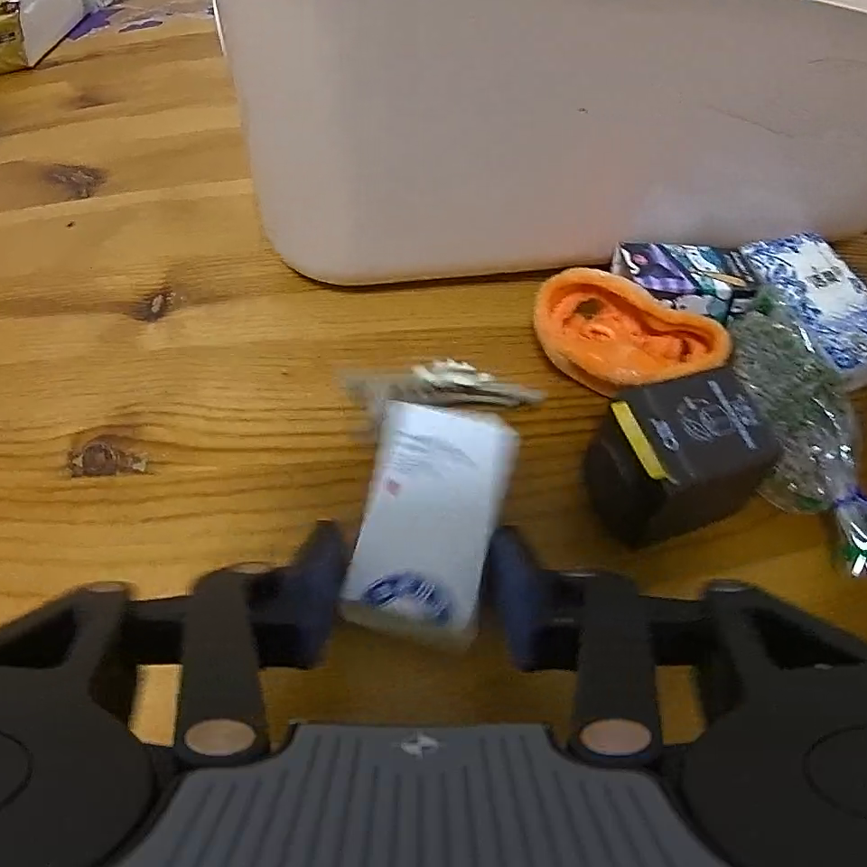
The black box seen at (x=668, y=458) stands thirty-two millimetres high.
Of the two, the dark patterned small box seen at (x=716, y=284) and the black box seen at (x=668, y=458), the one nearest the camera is the black box.
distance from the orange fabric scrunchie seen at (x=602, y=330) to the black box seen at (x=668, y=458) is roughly fifty-eight millimetres
